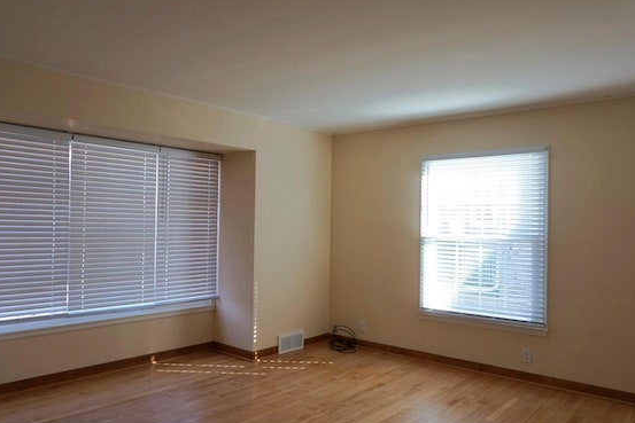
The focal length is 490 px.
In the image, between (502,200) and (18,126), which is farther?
(502,200)

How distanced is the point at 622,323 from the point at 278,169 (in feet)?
10.9

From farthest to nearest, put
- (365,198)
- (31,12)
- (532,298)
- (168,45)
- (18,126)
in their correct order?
(365,198), (532,298), (18,126), (168,45), (31,12)

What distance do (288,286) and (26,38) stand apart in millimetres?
3343

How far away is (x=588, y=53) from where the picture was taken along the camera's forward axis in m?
3.04

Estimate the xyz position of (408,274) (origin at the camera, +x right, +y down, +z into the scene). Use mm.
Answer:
(937, 655, 5144)

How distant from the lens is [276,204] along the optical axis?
16.8ft

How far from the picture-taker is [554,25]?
8.61 feet

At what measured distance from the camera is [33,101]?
333 centimetres

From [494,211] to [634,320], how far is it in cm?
135

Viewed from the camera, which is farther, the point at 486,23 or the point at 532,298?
the point at 532,298

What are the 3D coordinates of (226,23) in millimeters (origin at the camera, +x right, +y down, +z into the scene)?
(-479, -992, 2587)

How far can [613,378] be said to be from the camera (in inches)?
155

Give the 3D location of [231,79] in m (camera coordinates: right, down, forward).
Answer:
(-0.64, -0.98, 3.64)

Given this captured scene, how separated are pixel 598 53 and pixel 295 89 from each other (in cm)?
206

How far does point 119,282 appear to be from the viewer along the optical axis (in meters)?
4.38

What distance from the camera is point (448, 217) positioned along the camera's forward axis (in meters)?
4.86

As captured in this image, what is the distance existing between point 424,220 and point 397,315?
1.05 m

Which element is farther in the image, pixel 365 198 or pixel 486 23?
pixel 365 198

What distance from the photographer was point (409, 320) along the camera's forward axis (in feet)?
16.8

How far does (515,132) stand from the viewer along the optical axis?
4.48 meters

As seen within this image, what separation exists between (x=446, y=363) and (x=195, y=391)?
2420 millimetres

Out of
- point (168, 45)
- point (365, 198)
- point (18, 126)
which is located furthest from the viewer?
point (365, 198)
